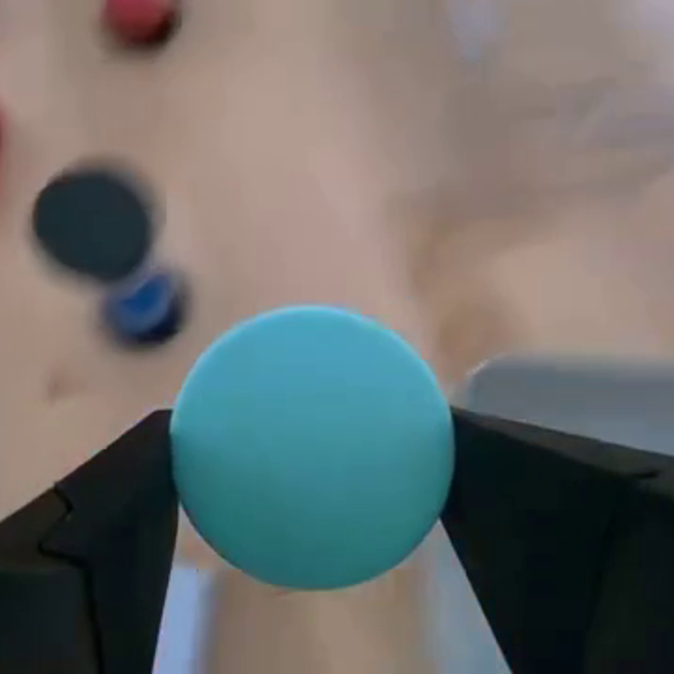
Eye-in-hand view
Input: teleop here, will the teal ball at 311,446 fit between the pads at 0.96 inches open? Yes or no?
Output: no
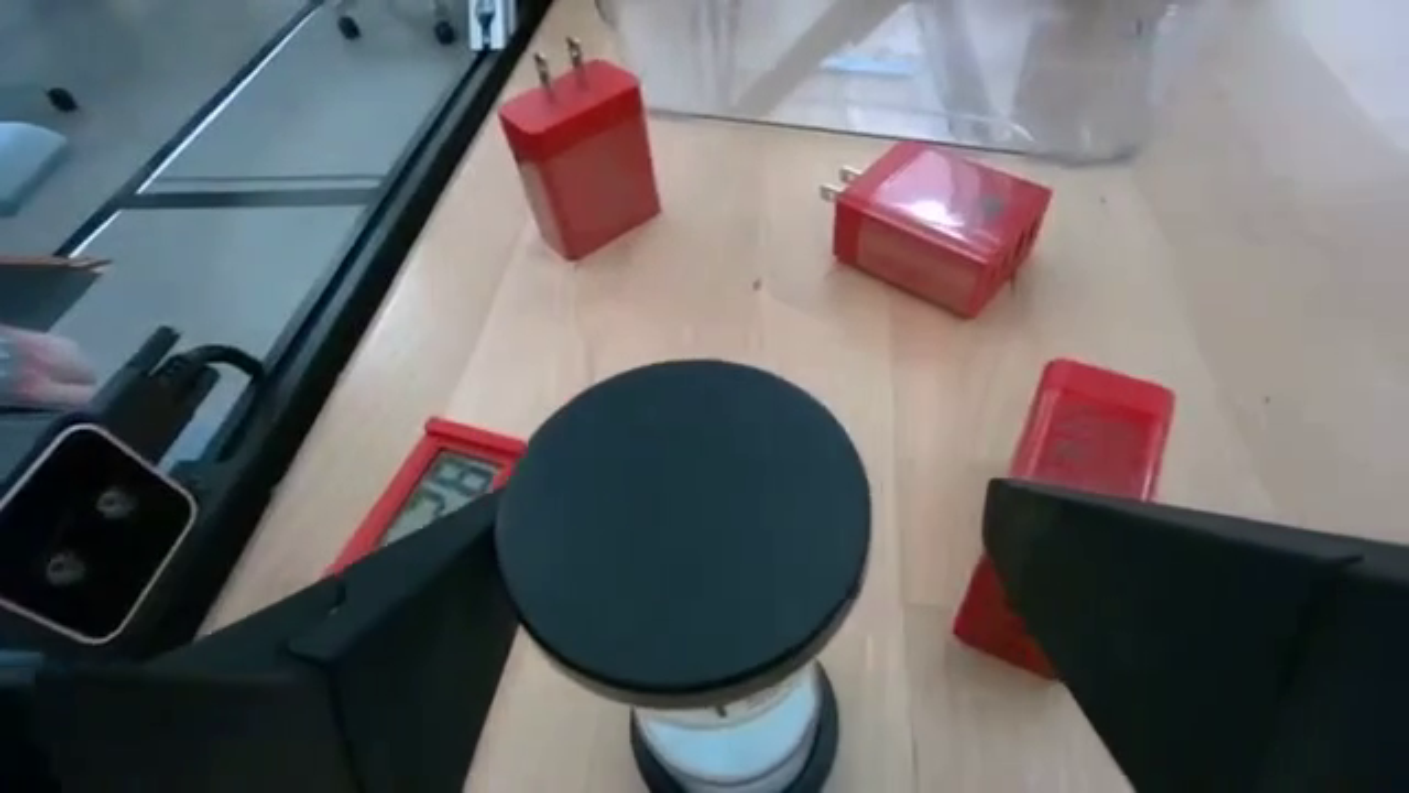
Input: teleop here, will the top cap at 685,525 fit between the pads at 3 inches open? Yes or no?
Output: yes
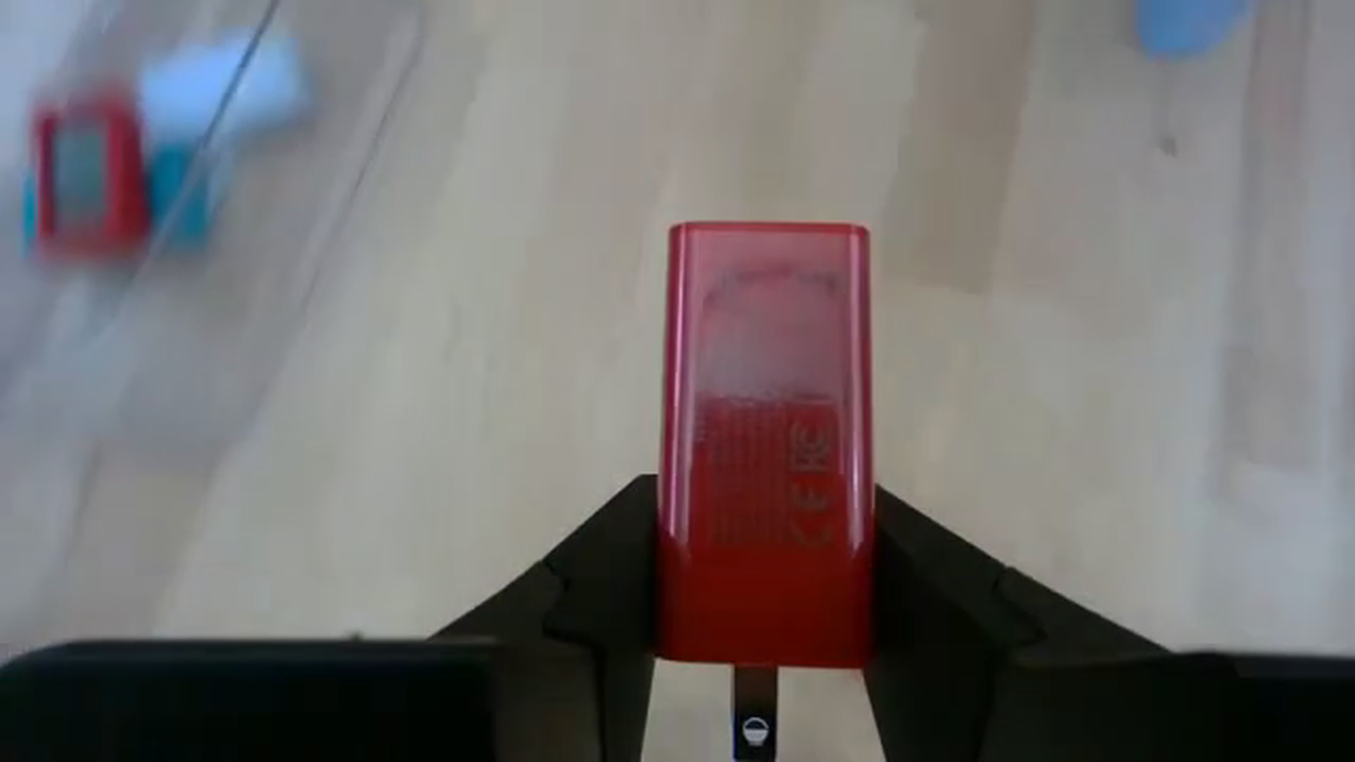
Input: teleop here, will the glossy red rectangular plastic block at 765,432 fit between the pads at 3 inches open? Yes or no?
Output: yes
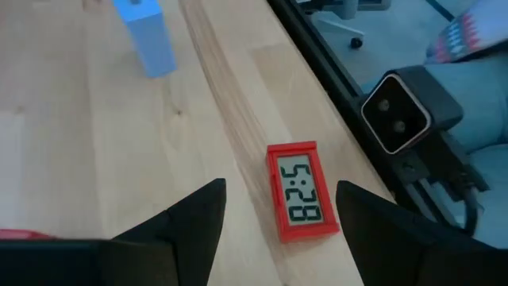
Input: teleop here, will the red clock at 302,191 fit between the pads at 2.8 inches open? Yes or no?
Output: yes
